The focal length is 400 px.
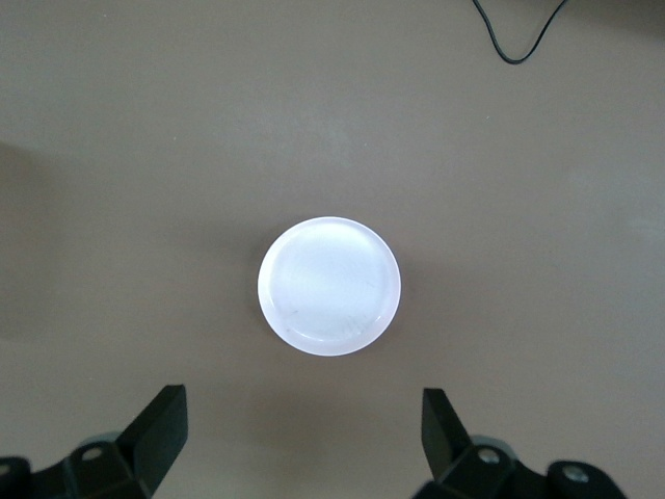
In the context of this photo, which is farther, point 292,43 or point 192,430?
point 192,430

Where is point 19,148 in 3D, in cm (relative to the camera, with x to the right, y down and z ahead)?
(-40.2, -13.1, 50.6)

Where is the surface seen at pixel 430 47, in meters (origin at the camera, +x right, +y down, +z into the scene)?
(0.120, -0.256, 0.501)

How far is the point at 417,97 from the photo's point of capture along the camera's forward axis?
50.9 centimetres

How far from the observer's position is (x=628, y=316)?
558 mm

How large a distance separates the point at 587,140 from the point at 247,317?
0.51m

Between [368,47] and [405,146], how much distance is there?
0.13 m

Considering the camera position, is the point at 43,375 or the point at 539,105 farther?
the point at 43,375

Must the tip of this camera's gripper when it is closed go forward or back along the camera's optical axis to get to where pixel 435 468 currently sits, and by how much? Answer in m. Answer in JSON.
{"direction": "back", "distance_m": 0.035}

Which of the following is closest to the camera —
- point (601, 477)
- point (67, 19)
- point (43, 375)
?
point (601, 477)

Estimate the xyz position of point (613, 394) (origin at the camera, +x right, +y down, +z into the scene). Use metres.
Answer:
(0.401, 0.206, 0.573)

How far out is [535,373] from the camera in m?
0.57

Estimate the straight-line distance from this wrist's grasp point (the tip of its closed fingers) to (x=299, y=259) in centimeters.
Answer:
36.9

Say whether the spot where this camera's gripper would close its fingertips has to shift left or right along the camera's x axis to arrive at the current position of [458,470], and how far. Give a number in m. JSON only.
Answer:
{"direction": "right", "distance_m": 0.042}

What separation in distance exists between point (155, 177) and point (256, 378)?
0.30 metres

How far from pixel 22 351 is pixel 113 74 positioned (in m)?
0.39

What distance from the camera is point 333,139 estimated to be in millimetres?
514

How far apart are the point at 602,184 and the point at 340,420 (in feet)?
1.58

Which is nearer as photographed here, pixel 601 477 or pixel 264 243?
pixel 601 477

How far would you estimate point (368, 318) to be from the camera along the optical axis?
0.54 m

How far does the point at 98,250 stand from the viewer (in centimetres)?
52.7

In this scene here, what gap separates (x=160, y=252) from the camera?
1.736ft

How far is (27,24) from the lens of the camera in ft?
1.60

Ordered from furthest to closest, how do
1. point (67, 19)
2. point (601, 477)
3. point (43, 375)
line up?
point (43, 375) > point (67, 19) > point (601, 477)

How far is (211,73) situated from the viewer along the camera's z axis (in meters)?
0.50

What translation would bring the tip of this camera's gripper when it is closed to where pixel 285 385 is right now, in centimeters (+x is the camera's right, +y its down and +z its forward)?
(-5.9, 12.7, 39.6)

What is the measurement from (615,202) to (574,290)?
130 millimetres
